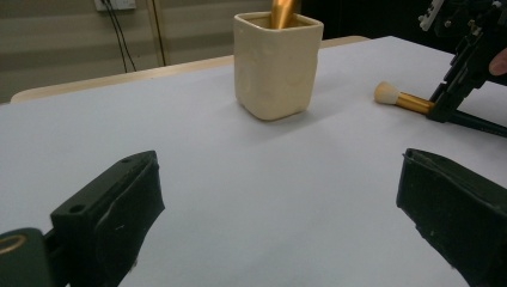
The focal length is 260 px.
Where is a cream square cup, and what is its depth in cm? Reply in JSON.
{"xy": [275, 53], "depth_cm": 26.2}
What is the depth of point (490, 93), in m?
0.407
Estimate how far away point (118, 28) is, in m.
1.246
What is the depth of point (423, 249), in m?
0.188
